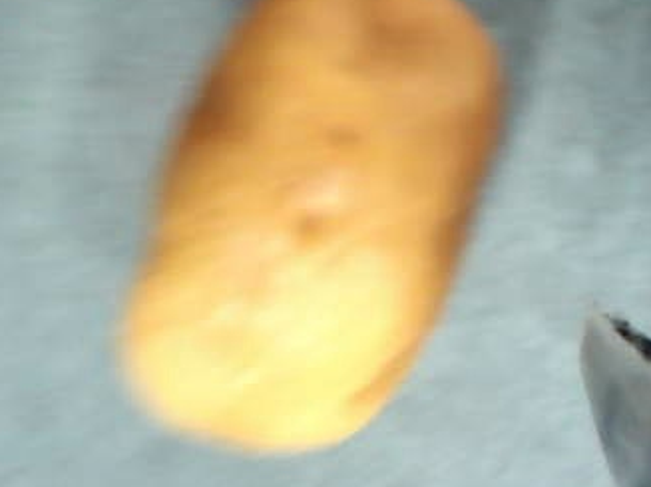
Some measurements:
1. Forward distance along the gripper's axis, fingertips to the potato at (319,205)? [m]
About 0.020 m, forward only.
